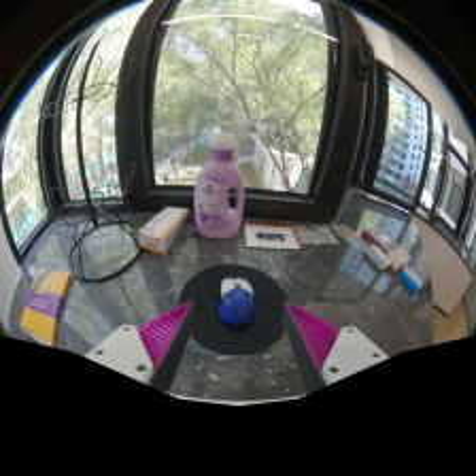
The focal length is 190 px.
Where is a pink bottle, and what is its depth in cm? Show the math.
Pixel: (213, 215)
Edges: (196, 185), (243, 185)
Apparent size = 243 - 196 = 47 px
True size ≈ 11.5 cm
Distance from the camera = focal length · true size / apparent size = 190 · 11.5 / 47 = 46.5 cm
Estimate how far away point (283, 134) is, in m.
0.50
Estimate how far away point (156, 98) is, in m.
0.39
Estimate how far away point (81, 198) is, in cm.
56.0
